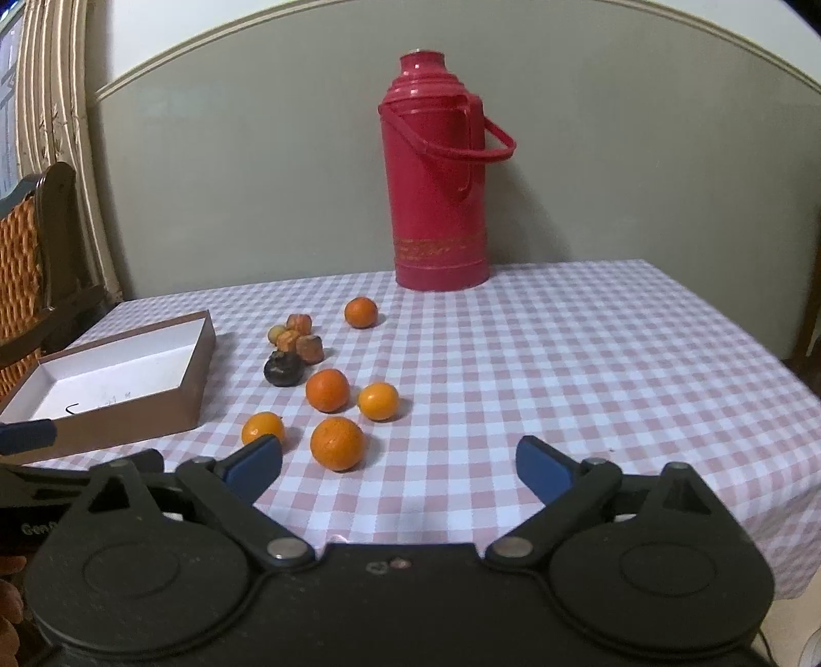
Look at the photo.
**If the image centre were the origin and the x-axis pointed right, would the dark fruit at (283, 369)'s x value be positive or negative?**
negative

**A robot must reject the incorrect claim about distance to the camera. Which does it reject: the orange at (337, 440) is nearer or the dark fruit at (283, 369) is nearer?**
the dark fruit is nearer

